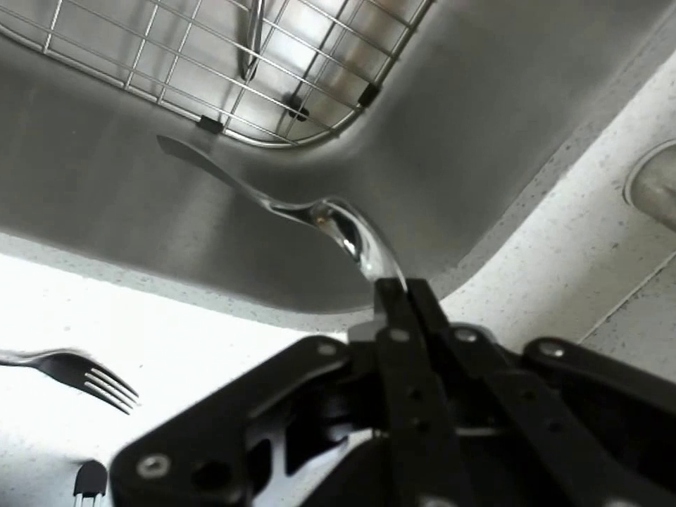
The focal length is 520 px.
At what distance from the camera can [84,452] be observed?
33.3cm

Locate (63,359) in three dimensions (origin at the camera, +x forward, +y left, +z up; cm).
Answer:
(27.6, 15.2, -5.9)

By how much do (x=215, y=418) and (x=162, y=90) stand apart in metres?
0.388

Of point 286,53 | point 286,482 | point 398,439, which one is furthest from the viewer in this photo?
point 286,53

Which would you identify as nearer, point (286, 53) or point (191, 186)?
point (191, 186)

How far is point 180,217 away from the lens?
1.145 ft

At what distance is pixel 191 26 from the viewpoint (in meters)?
0.411

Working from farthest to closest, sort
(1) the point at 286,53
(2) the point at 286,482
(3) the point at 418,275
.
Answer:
(1) the point at 286,53 → (3) the point at 418,275 → (2) the point at 286,482

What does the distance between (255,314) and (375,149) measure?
22.9 cm

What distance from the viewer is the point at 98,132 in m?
0.370

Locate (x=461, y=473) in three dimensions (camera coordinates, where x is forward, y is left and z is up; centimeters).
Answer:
(7.6, -1.8, -3.2)

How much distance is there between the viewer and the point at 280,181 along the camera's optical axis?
1.514ft

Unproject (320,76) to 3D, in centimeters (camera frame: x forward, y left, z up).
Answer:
(45.7, 1.6, 15.7)

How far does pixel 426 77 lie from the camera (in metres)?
0.455

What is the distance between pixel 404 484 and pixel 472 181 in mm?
304

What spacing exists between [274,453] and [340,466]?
0.022 m

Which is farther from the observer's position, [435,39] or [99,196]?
[435,39]

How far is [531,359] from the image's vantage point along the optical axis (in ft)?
0.402

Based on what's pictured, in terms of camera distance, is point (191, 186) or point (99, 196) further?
point (191, 186)

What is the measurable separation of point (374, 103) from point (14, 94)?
0.291 m

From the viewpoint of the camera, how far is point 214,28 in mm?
416

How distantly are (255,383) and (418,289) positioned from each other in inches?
2.77

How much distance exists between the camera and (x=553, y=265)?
0.342 metres
